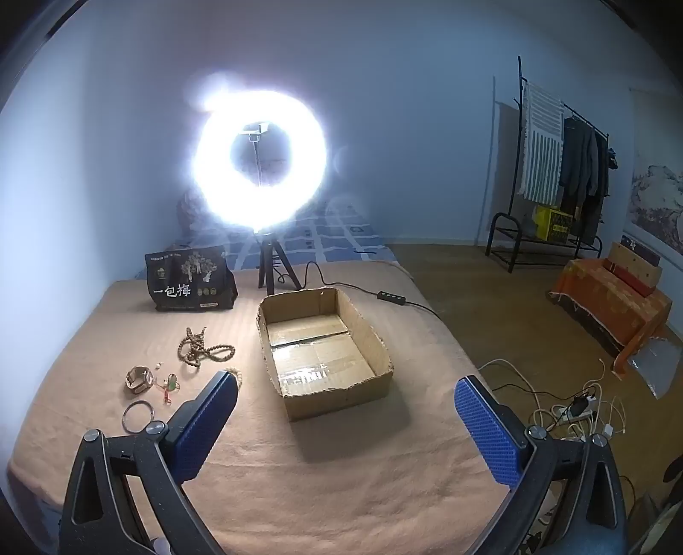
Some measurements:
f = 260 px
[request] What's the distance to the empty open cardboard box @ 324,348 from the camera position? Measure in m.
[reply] I'd say 0.479 m.
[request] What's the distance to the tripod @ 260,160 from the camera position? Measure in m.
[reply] I'd say 0.478 m.
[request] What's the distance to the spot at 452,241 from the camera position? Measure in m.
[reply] I'd say 2.082 m.
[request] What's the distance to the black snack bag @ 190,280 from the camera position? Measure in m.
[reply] I'd say 0.559 m.
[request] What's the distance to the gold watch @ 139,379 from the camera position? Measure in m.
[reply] I'd say 0.372 m.
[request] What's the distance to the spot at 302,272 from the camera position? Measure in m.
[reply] I'd say 0.770 m.
